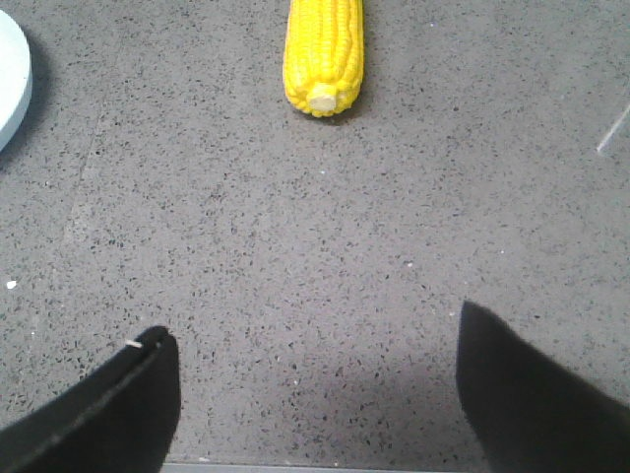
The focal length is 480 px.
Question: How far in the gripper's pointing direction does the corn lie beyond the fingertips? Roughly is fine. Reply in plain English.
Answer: Approximately 203 mm.

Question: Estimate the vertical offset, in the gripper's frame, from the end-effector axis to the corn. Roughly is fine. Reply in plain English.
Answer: 55 mm up.

